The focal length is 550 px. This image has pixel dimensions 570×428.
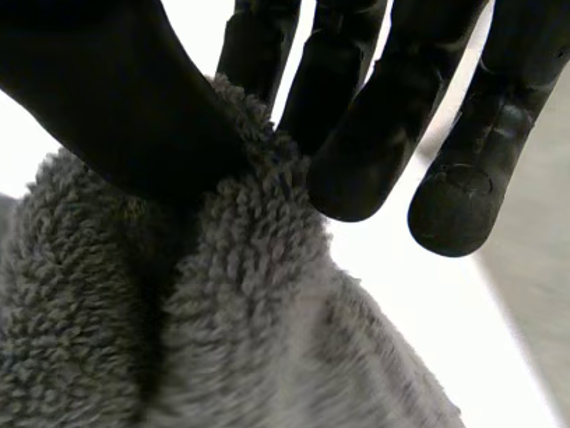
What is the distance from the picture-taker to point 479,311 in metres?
0.61

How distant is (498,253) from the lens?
2.461 feet

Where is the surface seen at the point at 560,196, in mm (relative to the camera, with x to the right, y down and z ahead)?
(359, -22, 723)

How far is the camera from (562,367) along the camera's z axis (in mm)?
633

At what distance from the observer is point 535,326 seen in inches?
26.56

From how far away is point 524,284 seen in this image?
0.71m

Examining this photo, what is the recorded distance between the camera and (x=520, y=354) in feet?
2.09

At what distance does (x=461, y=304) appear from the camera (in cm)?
57.0

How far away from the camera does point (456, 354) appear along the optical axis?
46.8cm

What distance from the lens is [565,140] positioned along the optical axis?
29.69 inches
